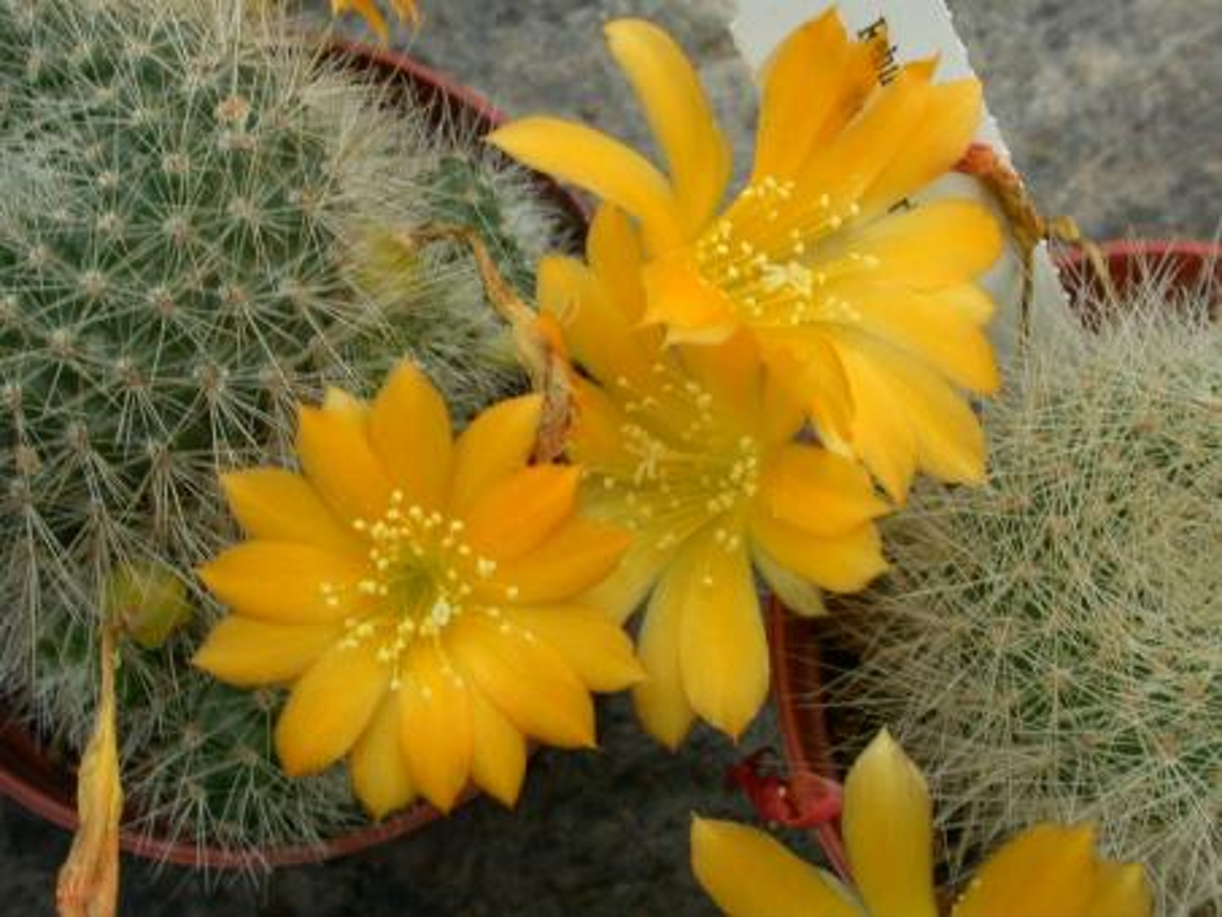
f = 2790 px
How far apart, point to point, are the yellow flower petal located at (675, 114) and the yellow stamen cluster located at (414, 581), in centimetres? I'd say 4.5 centimeters.
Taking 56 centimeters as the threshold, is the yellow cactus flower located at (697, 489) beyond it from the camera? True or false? False.
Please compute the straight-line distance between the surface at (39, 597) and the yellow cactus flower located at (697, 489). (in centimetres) Around 5.8 centimeters, point to point.
